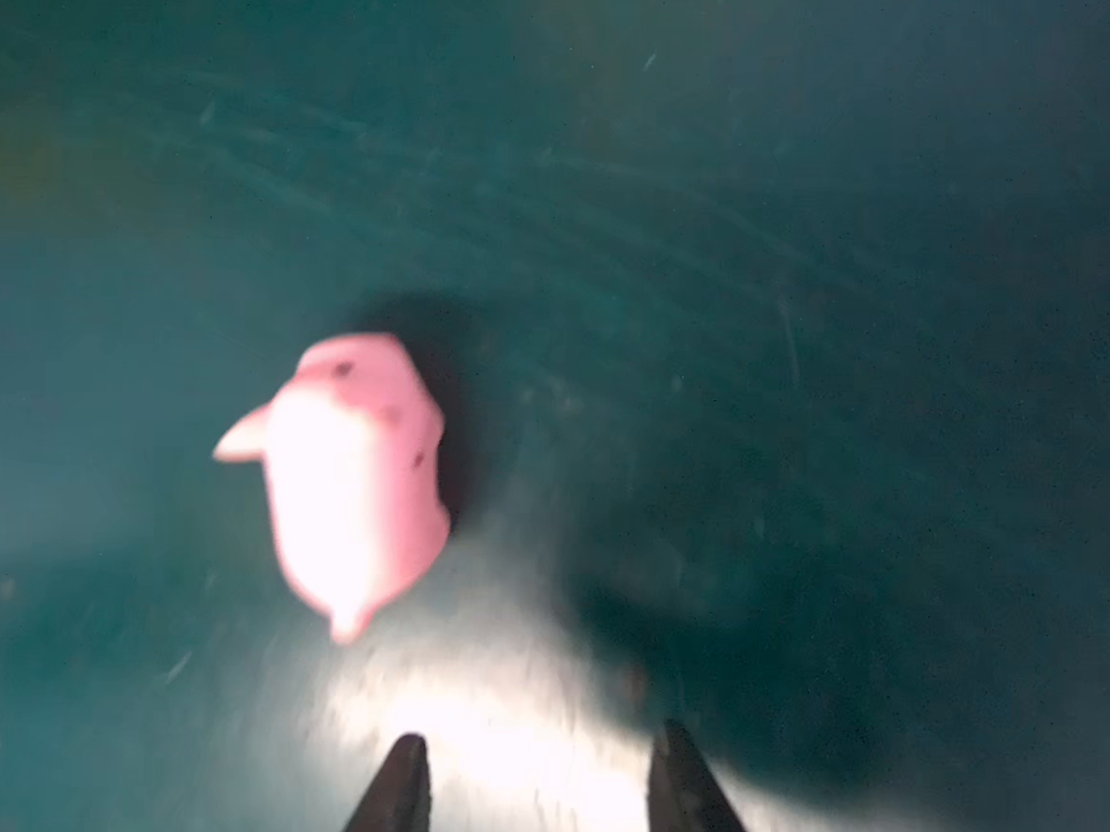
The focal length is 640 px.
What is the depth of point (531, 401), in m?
0.123
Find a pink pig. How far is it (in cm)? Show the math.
Pixel: (344, 438)
Edges: (294, 376), (415, 582)
Size in pixels = sqrt((415 - 294)^2 + (582 - 376)^2) = 239 px
Actual size ≈ 4.0 cm
Distance from the camera = focal length * actual size / size in pixels = 640 * 4.0 / 239 = 10.7 cm
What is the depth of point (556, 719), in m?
0.123
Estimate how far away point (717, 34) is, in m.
0.112
